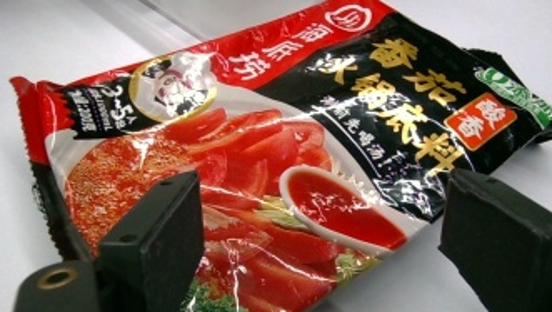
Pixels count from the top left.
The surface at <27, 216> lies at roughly 15.7 centimetres from the camera.
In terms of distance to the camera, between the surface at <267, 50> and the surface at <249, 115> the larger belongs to the surface at <267, 50>.
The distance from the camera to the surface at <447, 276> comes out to 13.8 centimetres.
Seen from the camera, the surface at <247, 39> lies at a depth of 19.3 centimetres.
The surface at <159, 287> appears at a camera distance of 6.8 centimetres.
